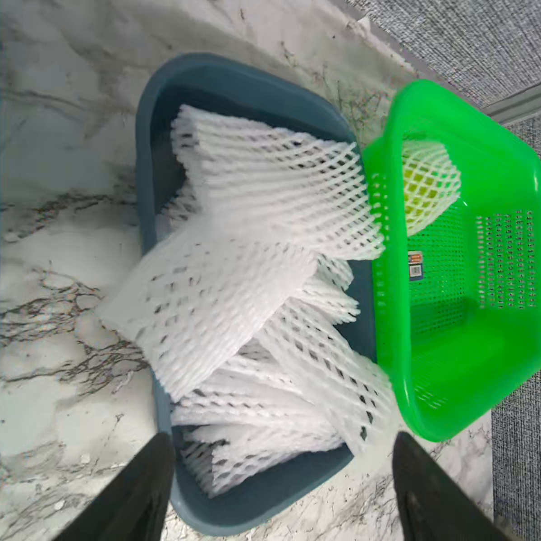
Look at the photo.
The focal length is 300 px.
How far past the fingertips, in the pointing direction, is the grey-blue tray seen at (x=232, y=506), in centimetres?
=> Something like 3.1 centimetres.
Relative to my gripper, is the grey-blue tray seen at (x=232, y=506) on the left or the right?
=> The answer is left.
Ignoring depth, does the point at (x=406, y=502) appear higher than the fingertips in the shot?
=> No.
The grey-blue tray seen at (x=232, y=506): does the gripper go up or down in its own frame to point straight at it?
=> You'd move down.
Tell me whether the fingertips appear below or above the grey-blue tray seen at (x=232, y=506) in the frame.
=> The fingertips appear above the grey-blue tray seen at (x=232, y=506) in the frame.
